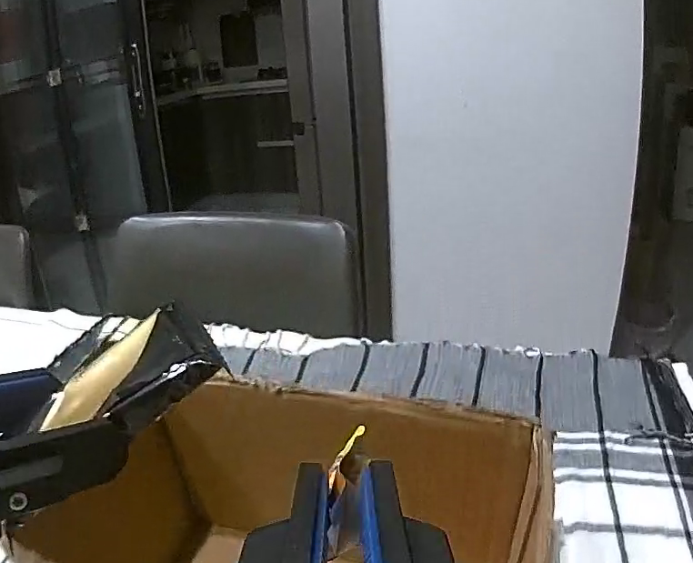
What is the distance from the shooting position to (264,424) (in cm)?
30.8

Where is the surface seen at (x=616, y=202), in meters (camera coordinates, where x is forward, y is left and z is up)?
(1.220, -0.640, 0.198)

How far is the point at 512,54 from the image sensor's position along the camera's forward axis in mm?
1138

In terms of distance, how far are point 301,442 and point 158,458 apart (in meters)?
0.10

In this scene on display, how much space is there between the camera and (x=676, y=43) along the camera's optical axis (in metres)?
2.76

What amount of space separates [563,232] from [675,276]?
1465mm

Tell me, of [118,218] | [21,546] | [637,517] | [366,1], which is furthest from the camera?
[118,218]

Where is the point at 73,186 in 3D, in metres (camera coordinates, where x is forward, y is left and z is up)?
(1.731, 0.924, 0.336)

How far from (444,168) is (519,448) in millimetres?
1105

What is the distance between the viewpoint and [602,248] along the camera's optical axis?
50.38 inches

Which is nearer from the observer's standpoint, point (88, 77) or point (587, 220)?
point (587, 220)

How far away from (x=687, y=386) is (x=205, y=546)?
0.48 metres

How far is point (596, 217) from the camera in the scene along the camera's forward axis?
125.0 cm

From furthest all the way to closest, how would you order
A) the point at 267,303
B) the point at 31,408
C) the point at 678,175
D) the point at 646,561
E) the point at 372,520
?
1. the point at 678,175
2. the point at 267,303
3. the point at 646,561
4. the point at 31,408
5. the point at 372,520

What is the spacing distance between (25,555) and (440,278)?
1.30 m

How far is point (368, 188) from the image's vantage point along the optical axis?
1.37m

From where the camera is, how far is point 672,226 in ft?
9.46

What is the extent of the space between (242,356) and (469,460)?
378 mm

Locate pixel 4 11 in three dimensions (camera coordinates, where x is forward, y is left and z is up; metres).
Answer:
(1.487, 1.150, 0.946)

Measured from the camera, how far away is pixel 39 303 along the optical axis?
0.81 m

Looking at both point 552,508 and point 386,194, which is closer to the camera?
point 552,508

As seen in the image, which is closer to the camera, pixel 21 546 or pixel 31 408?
pixel 31 408

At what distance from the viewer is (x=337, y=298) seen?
0.67 metres
